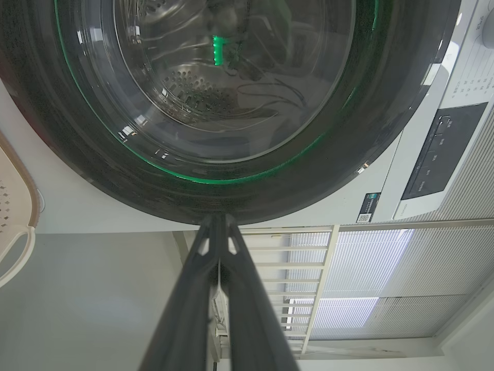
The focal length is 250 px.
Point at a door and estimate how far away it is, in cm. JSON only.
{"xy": [218, 201], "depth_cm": 38.5}
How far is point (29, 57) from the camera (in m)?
0.271
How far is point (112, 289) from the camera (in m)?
0.941
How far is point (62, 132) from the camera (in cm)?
32.3
